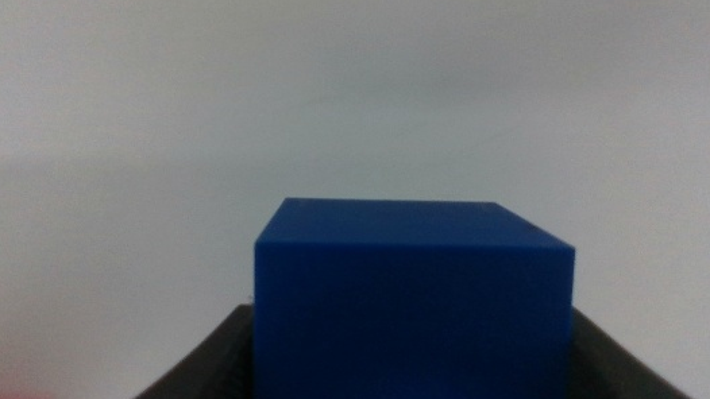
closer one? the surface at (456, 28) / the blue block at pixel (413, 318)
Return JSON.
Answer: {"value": "blue block at pixel (413, 318)"}
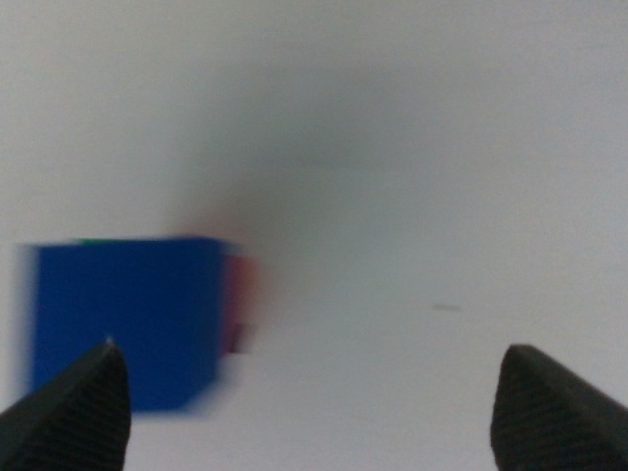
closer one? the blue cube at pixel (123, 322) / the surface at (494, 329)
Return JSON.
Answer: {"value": "blue cube at pixel (123, 322)"}
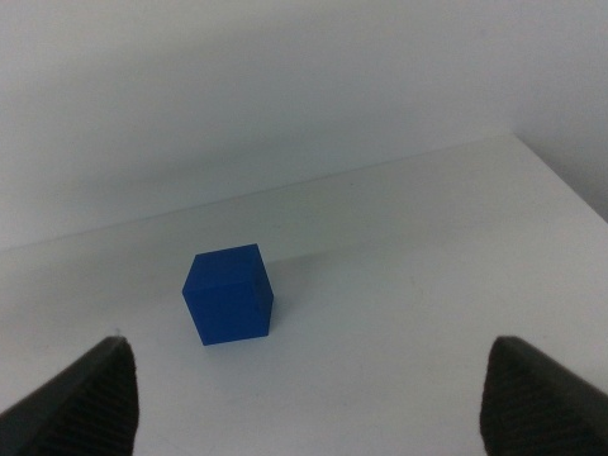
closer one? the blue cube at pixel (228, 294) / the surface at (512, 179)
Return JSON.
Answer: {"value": "blue cube at pixel (228, 294)"}
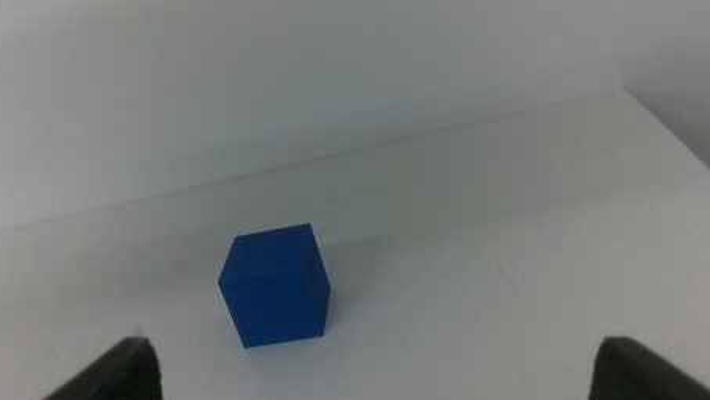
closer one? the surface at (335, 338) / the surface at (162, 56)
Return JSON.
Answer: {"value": "surface at (335, 338)"}
